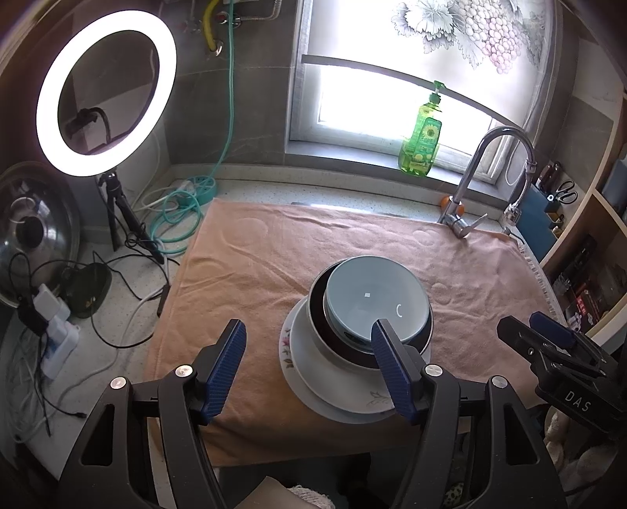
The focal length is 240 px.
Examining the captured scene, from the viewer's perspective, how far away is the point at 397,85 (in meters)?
0.545

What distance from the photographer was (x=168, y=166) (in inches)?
23.59

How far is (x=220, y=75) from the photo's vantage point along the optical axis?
0.431m

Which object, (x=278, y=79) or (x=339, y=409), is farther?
(x=278, y=79)

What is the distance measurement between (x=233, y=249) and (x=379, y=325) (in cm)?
35.3

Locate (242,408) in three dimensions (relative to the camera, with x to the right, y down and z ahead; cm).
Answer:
(-8.2, 18.2, 24.8)

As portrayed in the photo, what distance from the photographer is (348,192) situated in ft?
2.140

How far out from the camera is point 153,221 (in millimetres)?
492

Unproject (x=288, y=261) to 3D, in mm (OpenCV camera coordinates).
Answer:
(-34, 2, 409)

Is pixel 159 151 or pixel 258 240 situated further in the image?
pixel 159 151

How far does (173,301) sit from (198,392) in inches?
12.46

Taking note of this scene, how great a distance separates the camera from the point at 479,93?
459 mm

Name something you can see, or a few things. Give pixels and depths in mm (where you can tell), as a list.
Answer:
- dark-lined bowl (318, 313): 234 mm
- blue-grey bowl (372, 302): 250 mm
- white dish (314, 352): 256 mm
- flowered plate (284, 345)
- tan towel (274, 255): 417 mm
- pot lid (31, 235)

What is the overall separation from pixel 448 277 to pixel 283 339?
34.4 cm

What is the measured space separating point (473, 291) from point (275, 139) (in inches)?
23.32

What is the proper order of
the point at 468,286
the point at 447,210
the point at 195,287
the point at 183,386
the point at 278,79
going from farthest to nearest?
the point at 447,210
the point at 278,79
the point at 468,286
the point at 195,287
the point at 183,386

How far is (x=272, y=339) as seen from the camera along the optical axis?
0.315m

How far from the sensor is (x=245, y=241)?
43.2cm
